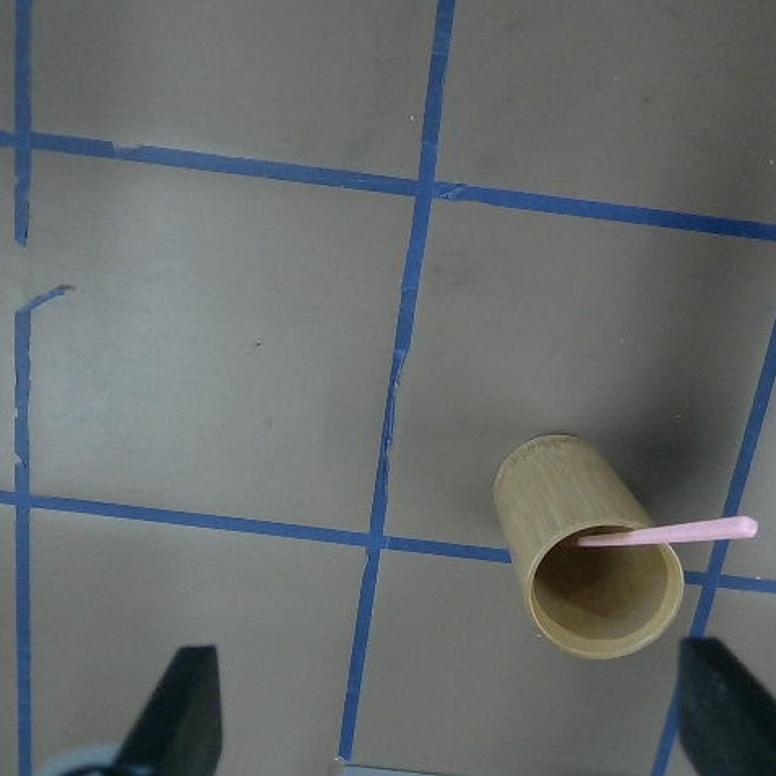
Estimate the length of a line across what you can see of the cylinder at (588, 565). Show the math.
Real size ~ 14.2 cm
Edges: (511, 455), (644, 645)
Size in pixels = sqrt((644 - 511)**2 + (645 - 455)**2) = 232 px
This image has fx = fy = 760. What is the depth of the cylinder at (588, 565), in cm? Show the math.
Depth = focal length * real size / size in pixels = 760 * 14.2 / 232 = 46.5 cm
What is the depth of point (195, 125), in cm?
45.3
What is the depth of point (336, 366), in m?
0.492
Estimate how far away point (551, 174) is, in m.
0.458
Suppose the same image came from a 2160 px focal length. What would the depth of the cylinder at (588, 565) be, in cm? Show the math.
Depth = focal length * real size / size in pixels = 2160 * 14.2 / 232 = 132.2 cm
